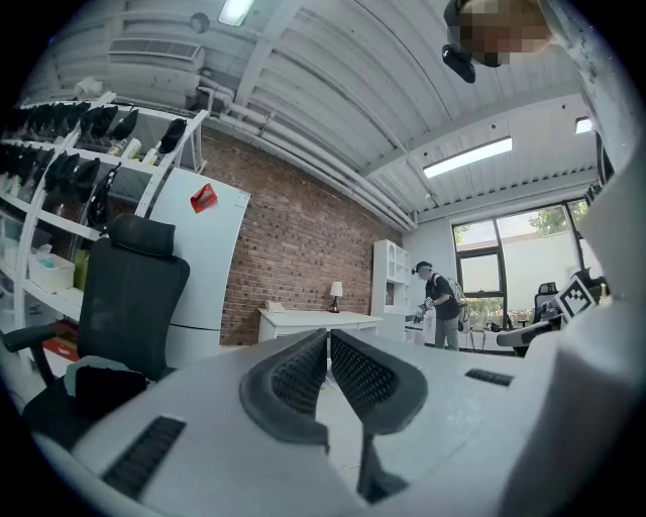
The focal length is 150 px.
Prompt: how about the spot at (x=420, y=283), is it farther than 2m from the camera
Return a boolean.
Response: true

Prompt: How far back from the lens is the spot at (x=424, y=218), in metres? Roughly is fine. Leave out the unit.
Response: 3.0

Prompt: How much farther away does the spot at (x=263, y=187) sit than the spot at (x=333, y=386), in metres? Roughly is fine. Leave out the unit.
Response: 0.3

Prompt: What distance separates the spot at (x=288, y=274) from the camera, in metres? Roughly is fine. Leave out the unit.
Response: 1.6

Prompt: What distance separates the spot at (x=318, y=259) from the camera, in metres? Roughly is fine. Leave out the unit.
Response: 1.9

Prompt: depth from camera for the spot at (x=418, y=148)
Use metres. Roughly is fine. Leave out the unit.
Response: 1.4

Prompt: The spot at (x=420, y=283) to the spot at (x=318, y=259), how far, in metres? Roughly is fine. Leave out the unit.
Response: 2.2

